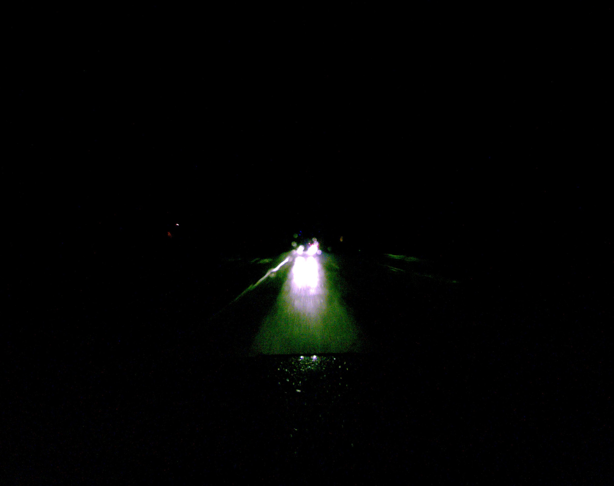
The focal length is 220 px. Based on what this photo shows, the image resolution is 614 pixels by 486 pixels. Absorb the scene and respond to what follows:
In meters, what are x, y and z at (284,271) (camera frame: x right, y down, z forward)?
(-1.45, 1.58, 13.22)

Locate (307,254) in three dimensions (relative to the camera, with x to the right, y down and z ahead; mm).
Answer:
(-67, 1226, 27990)

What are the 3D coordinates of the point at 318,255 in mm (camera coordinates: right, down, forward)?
(1327, 1244, 26354)

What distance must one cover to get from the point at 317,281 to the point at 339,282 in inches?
39.0

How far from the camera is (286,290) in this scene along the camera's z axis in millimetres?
7688

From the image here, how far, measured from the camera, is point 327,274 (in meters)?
11.2

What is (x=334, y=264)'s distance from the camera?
53.1 ft

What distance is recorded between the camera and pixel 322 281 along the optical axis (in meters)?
9.33

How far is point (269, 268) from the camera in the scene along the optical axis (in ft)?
45.1

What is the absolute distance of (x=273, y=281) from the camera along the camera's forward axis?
9.61 m

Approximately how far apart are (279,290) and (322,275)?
11.9 ft

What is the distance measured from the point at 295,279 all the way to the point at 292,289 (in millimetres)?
2279

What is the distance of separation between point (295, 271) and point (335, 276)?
3.20 meters

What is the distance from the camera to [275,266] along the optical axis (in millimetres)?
14775

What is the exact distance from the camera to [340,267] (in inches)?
549

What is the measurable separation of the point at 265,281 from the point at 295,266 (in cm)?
608

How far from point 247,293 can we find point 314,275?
4.62 metres

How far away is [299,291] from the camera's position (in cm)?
745
